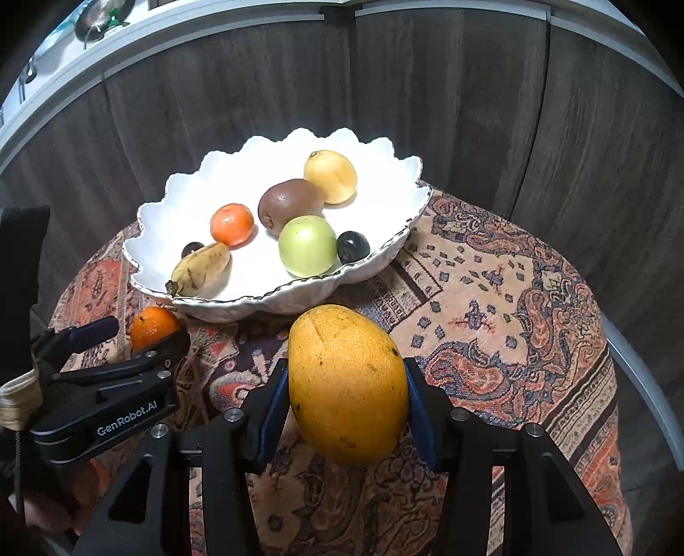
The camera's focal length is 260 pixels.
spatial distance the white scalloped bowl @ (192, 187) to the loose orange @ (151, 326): 18.8 centimetres.
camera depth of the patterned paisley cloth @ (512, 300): 19.3 centimetres.
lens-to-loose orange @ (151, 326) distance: 15.7 centimetres.
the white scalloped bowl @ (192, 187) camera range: 26.0 centimetres.
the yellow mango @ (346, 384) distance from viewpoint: 8.9 centimetres.
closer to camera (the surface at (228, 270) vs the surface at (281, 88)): The surface at (228, 270).
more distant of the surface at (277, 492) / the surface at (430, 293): The surface at (430, 293).
